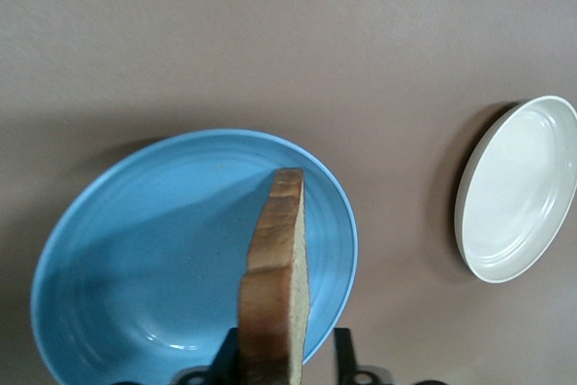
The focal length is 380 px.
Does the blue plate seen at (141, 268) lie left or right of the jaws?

Going by the photo, left.

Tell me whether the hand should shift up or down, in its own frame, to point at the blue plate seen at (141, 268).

You'd move up.

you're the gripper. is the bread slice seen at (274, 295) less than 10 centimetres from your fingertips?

yep

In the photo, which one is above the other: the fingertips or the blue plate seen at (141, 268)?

In the photo, the blue plate seen at (141, 268) is above the fingertips.

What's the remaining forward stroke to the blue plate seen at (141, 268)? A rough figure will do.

About 6 centimetres along the axis.

